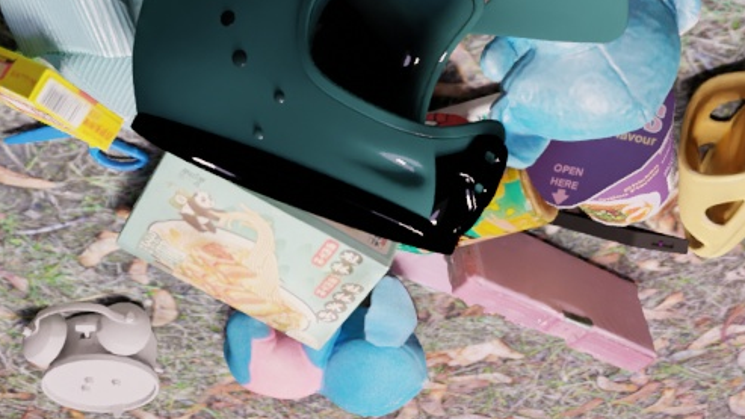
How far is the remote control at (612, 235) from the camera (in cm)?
112.6
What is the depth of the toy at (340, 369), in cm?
126.2
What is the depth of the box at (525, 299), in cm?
122.7
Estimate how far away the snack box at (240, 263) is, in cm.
111.1
